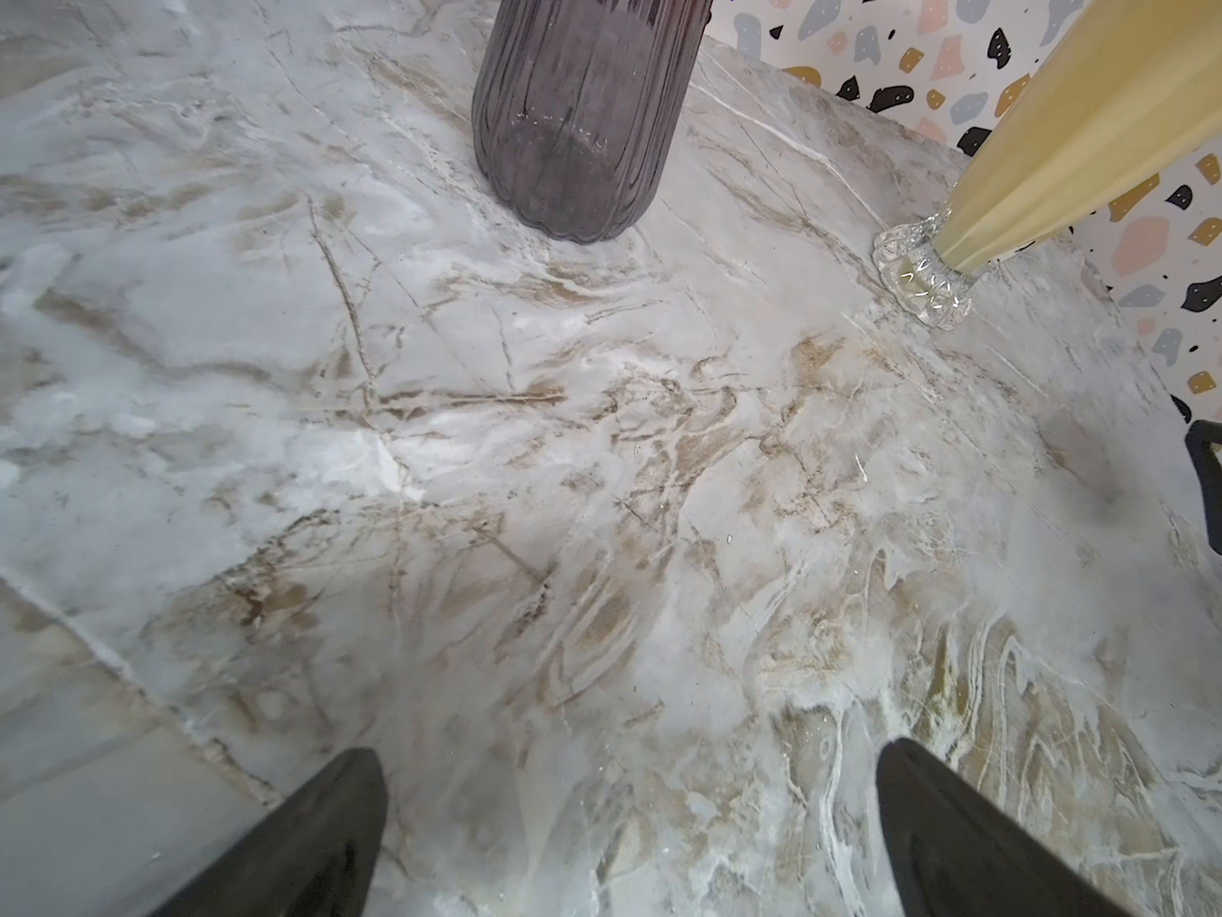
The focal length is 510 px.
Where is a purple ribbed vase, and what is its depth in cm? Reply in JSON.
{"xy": [577, 120], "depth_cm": 23.0}
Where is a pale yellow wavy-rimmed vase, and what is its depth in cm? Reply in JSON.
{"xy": [1094, 135], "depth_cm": 27.8}
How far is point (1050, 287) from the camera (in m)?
0.519
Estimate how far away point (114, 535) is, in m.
0.154
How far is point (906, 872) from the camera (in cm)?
8.5
